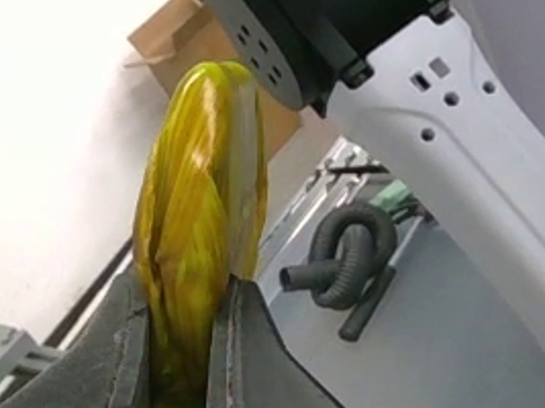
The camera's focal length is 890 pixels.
Between the point at x=68, y=256 and the point at x=137, y=68, what's the distance in feet? Answer: 2.2
Say the depth of the point at x=64, y=176. Give it in feet. Answer: 9.1
How much more remote from the camera is the point at x=76, y=198 than the point at x=484, y=129 in feet? Answer: 7.9
Distance from the point at x=25, y=221 to the point at x=64, y=176 in feet? Answer: 0.6
